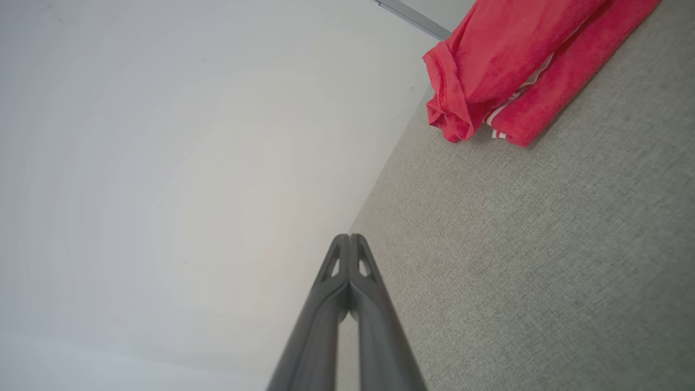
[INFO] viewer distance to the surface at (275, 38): 0.526 meters
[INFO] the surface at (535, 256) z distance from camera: 0.152 meters
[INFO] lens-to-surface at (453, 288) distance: 0.200 meters
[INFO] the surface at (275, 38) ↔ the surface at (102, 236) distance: 0.612 meters
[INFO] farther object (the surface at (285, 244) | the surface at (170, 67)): the surface at (285, 244)
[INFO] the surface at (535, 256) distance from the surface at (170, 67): 0.625 meters
